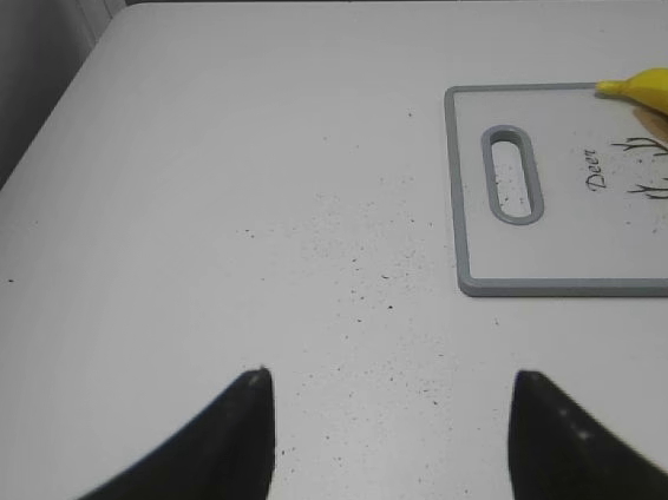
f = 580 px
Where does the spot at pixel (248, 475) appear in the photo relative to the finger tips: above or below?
below
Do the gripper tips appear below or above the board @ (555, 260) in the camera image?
below
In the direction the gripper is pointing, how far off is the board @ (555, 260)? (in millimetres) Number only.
280
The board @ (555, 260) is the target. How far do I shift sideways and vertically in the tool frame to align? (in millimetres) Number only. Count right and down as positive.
+118, +70
